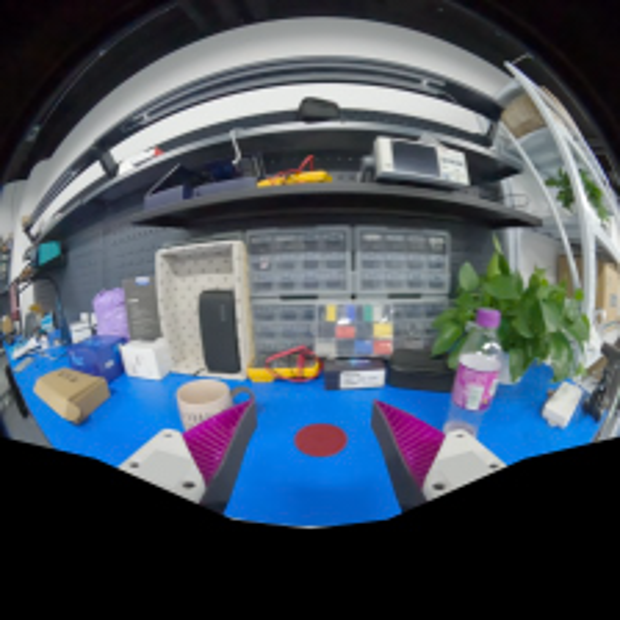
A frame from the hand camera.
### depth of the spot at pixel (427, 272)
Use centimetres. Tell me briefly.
The spot at pixel (427, 272) sits 60.3 centimetres from the camera.

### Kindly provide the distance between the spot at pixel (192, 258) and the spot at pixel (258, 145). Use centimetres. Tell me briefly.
distance from the spot at pixel (192, 258) to the spot at pixel (258, 145) is roughly 38.9 centimetres

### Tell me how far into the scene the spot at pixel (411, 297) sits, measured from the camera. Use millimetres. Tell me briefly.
The camera is separated from the spot at pixel (411, 297) by 619 millimetres.

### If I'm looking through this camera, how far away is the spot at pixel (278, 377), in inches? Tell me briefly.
From where the picture was taken, the spot at pixel (278, 377) is about 23.0 inches away.

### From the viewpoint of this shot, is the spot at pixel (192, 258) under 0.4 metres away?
No

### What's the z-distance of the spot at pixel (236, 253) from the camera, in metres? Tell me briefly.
The estimated depth of the spot at pixel (236, 253) from the camera is 0.528 metres.

